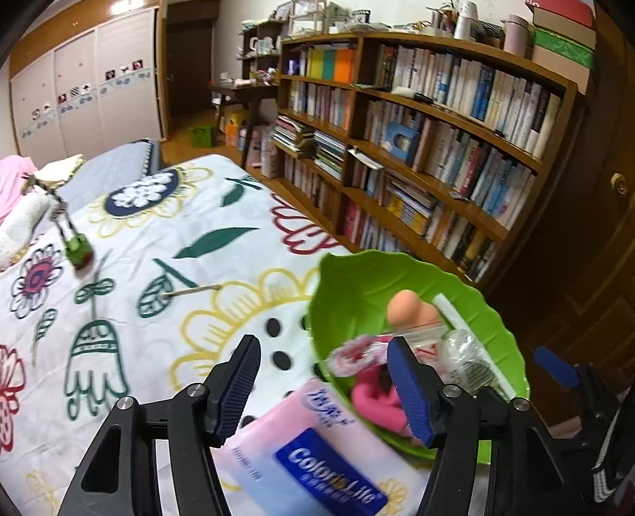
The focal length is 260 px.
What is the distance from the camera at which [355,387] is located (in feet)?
0.499

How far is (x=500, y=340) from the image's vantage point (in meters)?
0.197

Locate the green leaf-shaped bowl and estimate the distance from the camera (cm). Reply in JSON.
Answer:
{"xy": [468, 303], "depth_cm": 22.7}

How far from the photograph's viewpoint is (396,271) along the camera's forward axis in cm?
25.5

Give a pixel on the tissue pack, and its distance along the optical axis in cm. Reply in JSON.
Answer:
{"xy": [309, 460], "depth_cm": 11.3}

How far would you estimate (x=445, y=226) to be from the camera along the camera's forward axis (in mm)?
853

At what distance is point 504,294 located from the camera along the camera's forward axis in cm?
84.2

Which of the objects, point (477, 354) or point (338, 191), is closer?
point (477, 354)

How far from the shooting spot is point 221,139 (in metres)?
2.511

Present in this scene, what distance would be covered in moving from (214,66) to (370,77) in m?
4.423

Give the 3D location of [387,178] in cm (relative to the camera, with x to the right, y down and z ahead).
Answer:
(29.5, -34.0, 101.9)

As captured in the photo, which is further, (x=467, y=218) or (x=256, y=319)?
(x=467, y=218)

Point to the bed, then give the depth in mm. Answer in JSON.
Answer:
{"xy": [163, 257], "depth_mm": 274}

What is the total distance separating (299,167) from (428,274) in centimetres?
154.0

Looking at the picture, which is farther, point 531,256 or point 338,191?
point 338,191

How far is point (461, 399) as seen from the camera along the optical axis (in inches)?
2.59

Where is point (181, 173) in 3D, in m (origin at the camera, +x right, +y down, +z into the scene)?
(-0.257, -0.164, 0.420)

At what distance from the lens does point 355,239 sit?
4.435 feet

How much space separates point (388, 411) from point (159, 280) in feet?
0.858

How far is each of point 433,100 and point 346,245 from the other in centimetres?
86.5
